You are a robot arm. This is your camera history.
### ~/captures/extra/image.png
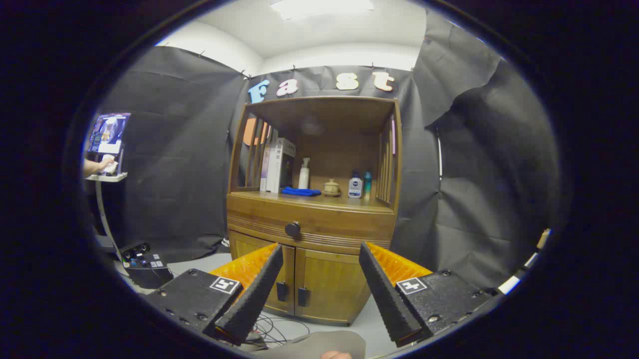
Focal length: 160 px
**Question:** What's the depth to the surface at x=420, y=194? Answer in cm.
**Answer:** The surface at x=420, y=194 sits about 88.9 centimeters away.

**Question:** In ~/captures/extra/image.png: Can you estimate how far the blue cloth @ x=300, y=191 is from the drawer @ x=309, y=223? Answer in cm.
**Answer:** Estimated: 25.7 centimeters.

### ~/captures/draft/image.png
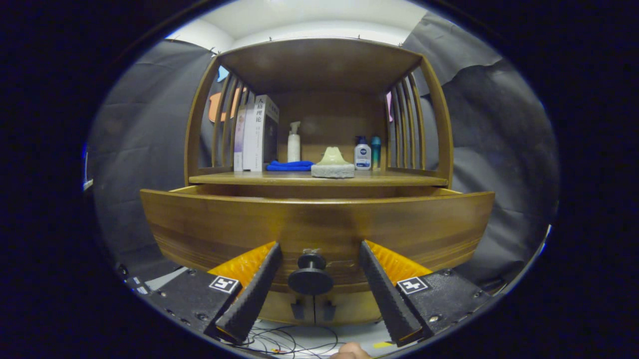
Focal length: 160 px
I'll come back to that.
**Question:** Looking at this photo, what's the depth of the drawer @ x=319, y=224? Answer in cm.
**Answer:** About 13.9 centimeters from the camera.

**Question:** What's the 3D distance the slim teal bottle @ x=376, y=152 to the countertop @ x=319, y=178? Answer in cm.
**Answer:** 39.9 centimeters or so.

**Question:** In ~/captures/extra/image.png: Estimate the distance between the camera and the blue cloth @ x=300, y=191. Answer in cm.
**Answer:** 67.6 centimeters.

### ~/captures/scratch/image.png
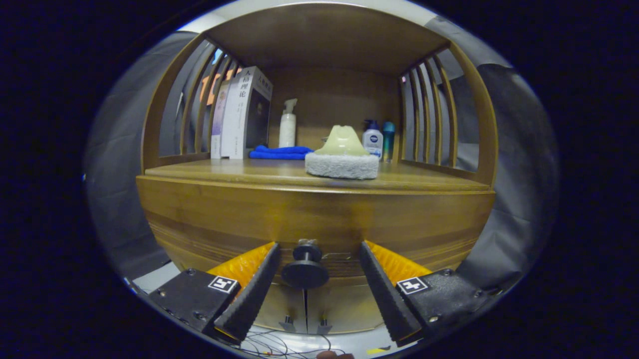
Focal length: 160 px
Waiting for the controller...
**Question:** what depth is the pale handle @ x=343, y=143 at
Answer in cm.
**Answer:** It's 14.5 centimeters away.

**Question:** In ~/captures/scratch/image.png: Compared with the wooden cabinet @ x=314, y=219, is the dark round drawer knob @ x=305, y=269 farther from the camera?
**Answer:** no

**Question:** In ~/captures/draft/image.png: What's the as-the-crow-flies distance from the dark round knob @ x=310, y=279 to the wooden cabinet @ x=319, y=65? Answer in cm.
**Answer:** Somewhere around 55.7 centimeters.

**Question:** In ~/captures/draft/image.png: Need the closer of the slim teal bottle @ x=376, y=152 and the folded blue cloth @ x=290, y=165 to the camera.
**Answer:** The nearer one is the folded blue cloth.

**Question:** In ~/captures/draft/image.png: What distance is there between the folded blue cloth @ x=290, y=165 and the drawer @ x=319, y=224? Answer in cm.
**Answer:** About 33.9 centimeters.

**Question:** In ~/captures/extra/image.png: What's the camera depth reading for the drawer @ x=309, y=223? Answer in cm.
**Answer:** It's 44.2 centimeters away.

